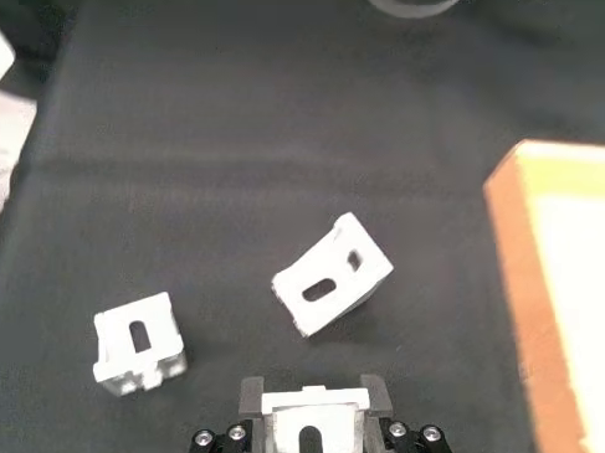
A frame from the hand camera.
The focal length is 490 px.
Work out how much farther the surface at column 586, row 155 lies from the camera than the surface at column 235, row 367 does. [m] 0.050 m
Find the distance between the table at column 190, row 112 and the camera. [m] 0.300 m
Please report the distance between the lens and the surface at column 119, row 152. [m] 0.280 m
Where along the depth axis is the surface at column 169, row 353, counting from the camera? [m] 0.198 m
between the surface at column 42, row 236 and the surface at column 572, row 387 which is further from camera the surface at column 42, row 236
